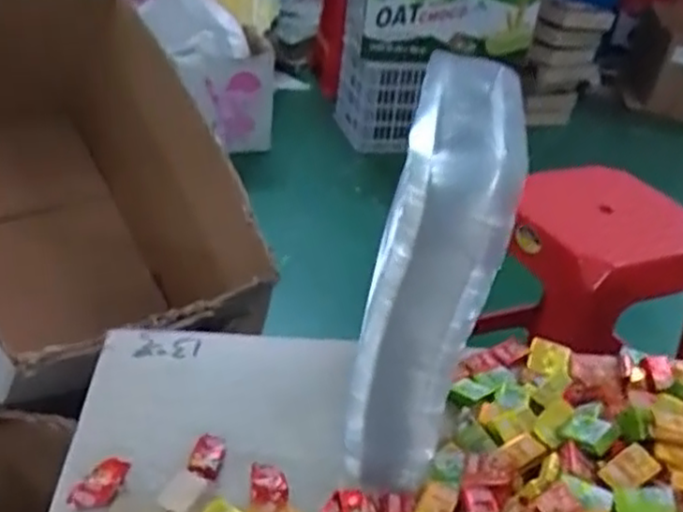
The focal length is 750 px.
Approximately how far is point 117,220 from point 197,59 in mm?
920

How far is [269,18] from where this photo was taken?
2.299 m

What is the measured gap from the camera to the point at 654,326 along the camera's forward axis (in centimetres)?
108.8

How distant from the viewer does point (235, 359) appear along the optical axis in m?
0.487

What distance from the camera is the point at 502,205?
1.040 ft

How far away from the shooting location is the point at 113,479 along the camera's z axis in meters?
0.389

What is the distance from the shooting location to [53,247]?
4.069 ft

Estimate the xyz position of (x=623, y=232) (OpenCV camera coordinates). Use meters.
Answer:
(0.412, -0.035, 1.099)

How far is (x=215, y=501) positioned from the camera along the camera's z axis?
38.0 cm

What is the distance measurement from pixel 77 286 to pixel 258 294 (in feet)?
1.413

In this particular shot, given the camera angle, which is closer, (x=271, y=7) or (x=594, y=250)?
(x=594, y=250)

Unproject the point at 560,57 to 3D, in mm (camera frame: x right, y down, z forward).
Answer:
(668, -604, 2288)

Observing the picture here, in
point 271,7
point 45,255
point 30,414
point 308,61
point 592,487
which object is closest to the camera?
point 592,487

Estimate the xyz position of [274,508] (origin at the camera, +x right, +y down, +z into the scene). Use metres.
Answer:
(-0.035, 0.129, 0.382)

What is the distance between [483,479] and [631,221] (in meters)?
0.805

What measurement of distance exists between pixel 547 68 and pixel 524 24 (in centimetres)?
20.2

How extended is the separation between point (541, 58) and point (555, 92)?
0.253 metres

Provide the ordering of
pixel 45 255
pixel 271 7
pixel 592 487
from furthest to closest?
pixel 271 7, pixel 45 255, pixel 592 487

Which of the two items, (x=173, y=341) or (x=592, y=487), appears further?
(x=173, y=341)

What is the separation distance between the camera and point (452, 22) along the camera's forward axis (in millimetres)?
2145

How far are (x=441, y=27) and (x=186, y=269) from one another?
1.188 m

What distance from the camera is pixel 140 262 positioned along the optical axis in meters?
1.317

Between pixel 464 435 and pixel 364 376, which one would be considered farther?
pixel 464 435
